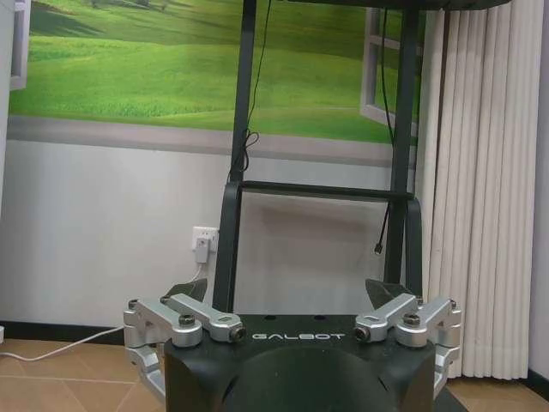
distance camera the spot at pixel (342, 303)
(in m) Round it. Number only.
1.22

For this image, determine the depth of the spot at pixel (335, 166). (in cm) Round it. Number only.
121

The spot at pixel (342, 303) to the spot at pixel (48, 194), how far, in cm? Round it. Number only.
111

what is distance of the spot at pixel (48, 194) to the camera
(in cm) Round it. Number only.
117

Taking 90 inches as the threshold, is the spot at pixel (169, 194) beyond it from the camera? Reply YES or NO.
NO

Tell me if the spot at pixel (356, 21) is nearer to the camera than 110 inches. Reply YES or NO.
YES

